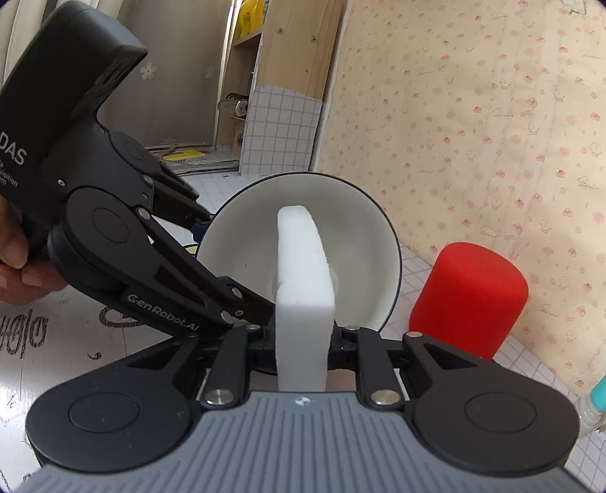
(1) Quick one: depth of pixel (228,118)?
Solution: roughly 57.5 cm
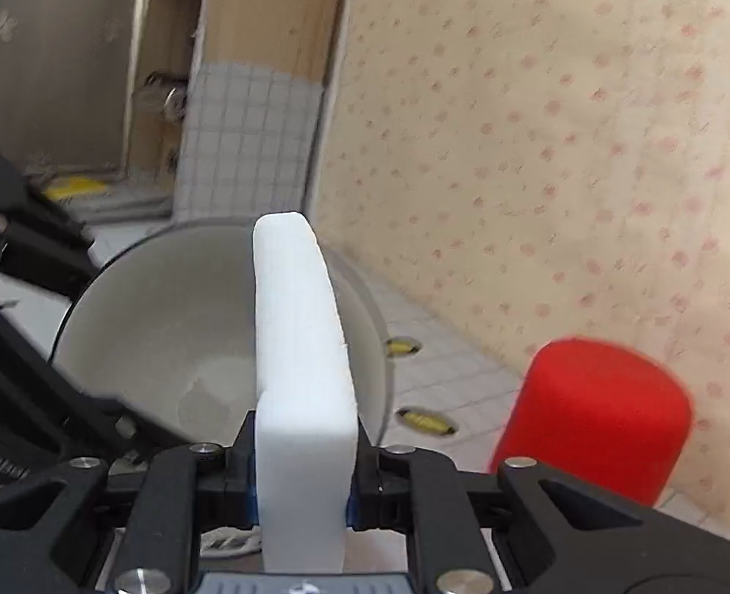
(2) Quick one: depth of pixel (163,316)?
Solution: roughly 18.8 cm
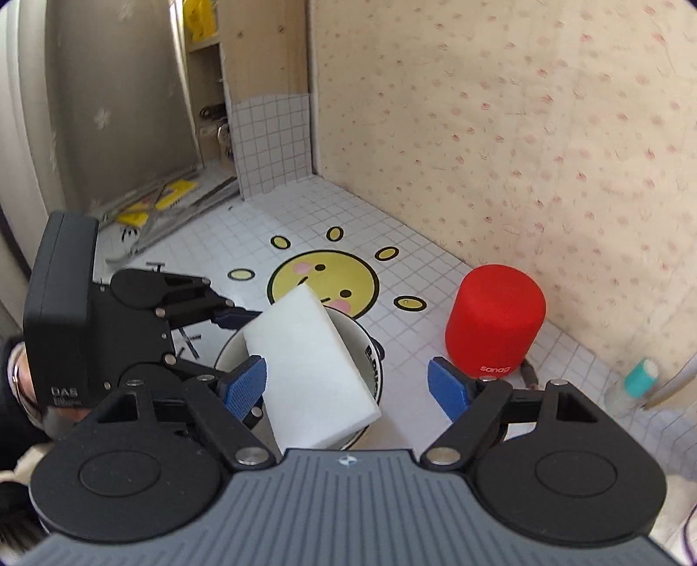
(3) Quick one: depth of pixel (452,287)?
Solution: roughly 34.9 cm
